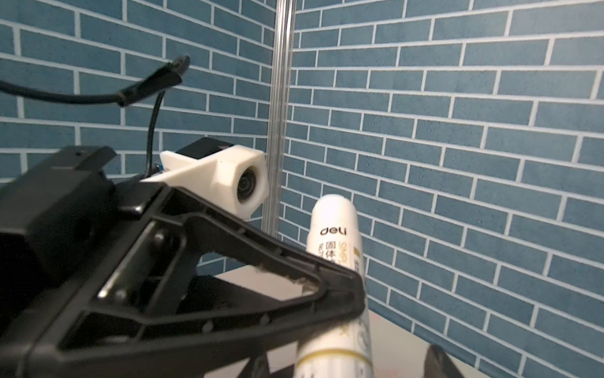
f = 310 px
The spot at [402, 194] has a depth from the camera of 58.7 cm.
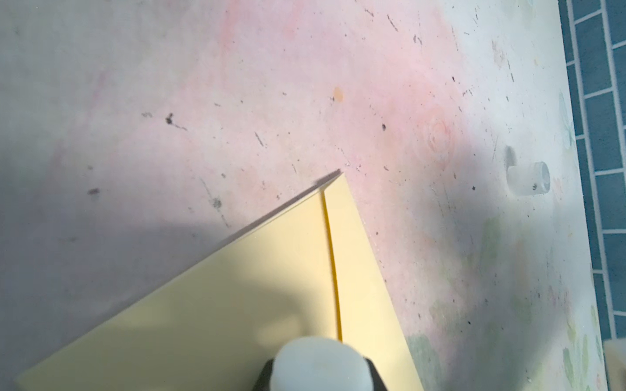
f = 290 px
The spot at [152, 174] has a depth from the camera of 8.3 cm.
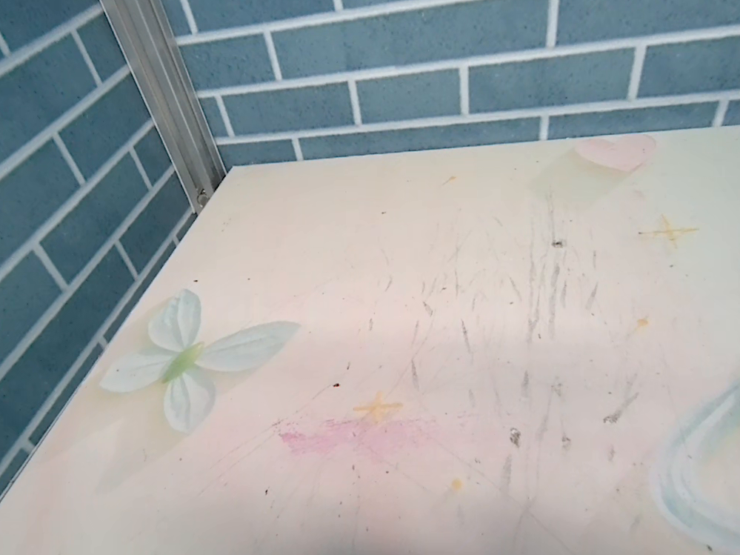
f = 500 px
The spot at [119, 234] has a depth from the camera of 41.1 cm.
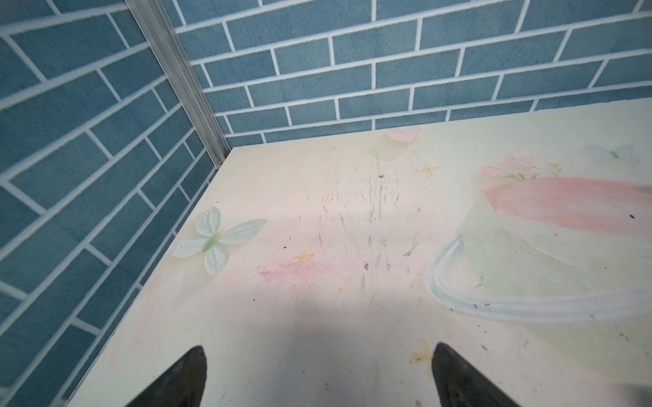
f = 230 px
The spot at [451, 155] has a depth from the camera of 31.3 cm.
